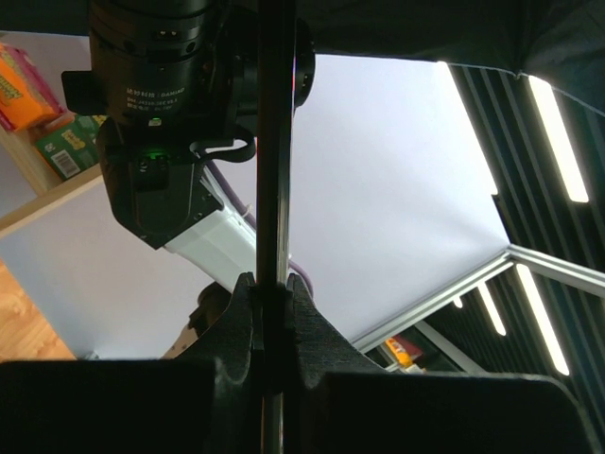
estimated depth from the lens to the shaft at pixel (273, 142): 10.5 centimeters
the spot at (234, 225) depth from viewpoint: 31.2 centimeters
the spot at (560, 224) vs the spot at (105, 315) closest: the spot at (105, 315)
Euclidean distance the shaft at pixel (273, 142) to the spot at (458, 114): 87.8 centimeters
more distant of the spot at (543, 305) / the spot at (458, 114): the spot at (543, 305)
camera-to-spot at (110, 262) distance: 80.0 centimeters
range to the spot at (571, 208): 236.1 centimeters
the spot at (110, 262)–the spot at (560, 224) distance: 258.1 centimeters
